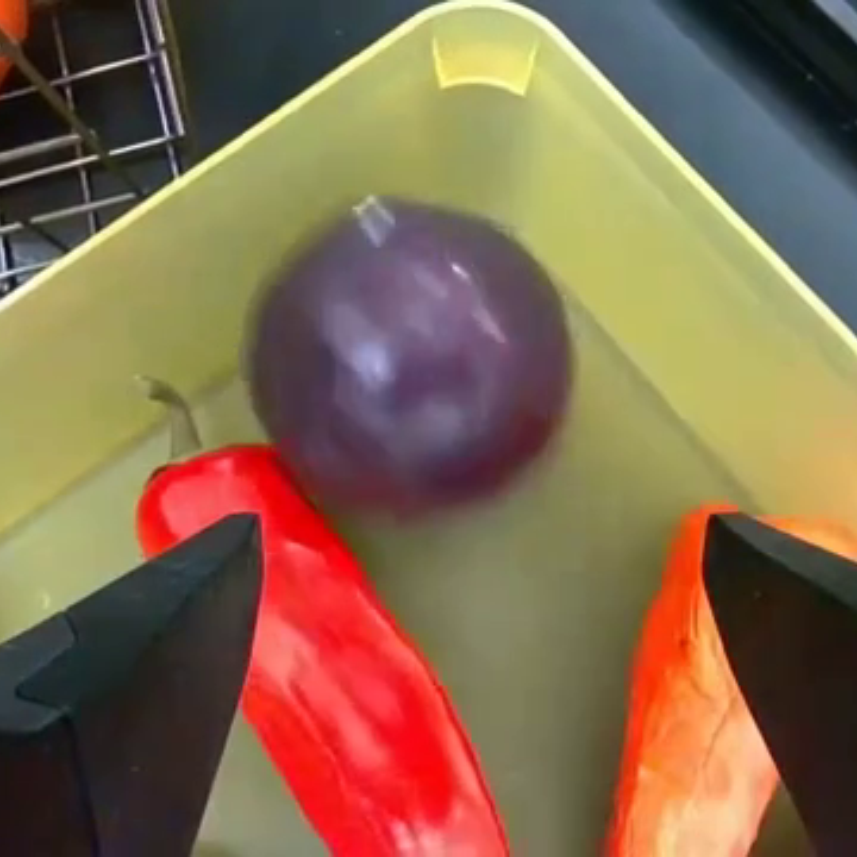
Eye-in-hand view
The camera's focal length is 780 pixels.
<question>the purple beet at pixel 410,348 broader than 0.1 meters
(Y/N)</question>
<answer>N</answer>
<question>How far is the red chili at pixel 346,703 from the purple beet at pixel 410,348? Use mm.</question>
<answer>69 millimeters</answer>
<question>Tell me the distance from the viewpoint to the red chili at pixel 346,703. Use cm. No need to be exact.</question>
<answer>15 centimeters</answer>
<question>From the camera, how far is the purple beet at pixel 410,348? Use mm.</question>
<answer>141 millimeters</answer>
